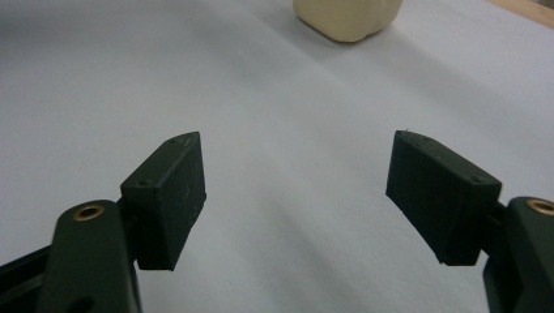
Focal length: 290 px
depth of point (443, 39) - 0.274 m
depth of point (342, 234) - 0.157 m
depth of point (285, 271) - 0.145 m
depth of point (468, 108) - 0.219 m
